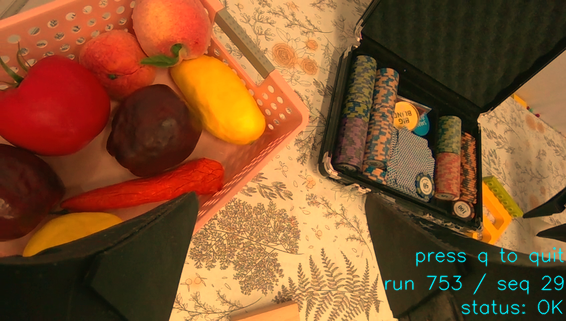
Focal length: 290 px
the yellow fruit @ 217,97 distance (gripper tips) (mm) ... 181
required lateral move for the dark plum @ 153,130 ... left
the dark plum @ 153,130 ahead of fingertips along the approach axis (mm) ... 97
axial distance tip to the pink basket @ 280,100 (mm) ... 168
